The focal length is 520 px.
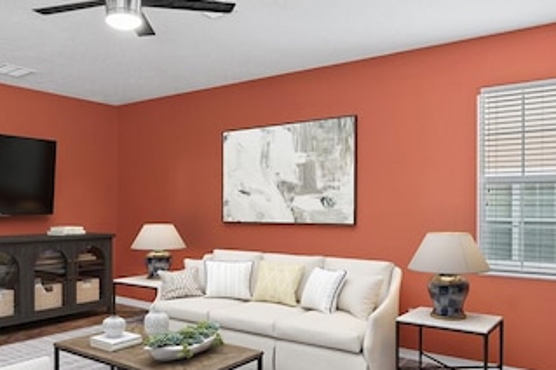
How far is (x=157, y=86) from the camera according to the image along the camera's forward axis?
19.1ft

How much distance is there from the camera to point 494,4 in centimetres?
384

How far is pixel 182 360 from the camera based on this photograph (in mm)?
3084

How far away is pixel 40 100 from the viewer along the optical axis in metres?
5.75

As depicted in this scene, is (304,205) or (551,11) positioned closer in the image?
(551,11)

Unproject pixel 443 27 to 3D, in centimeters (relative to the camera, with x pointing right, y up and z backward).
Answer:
(120, 117, -426)

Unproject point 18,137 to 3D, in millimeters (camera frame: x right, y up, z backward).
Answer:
(-2873, 537, -5367)

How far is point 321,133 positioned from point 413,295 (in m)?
1.70

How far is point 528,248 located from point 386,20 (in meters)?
2.03

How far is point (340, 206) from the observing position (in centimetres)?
508

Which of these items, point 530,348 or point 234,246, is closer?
point 530,348

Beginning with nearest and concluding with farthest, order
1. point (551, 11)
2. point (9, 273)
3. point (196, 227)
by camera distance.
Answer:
point (551, 11) → point (9, 273) → point (196, 227)

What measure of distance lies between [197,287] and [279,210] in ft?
3.80

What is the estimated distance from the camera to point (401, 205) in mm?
4796

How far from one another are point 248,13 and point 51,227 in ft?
11.9

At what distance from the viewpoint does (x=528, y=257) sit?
432 cm

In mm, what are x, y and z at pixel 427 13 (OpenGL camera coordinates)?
(1003, 1183, -3944)

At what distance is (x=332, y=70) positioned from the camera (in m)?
5.21

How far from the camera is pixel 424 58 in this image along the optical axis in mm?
4754

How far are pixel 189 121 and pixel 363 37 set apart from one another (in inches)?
96.4

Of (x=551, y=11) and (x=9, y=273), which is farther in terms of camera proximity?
(x=9, y=273)

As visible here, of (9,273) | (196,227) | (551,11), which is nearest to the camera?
(551,11)

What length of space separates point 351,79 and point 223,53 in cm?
123
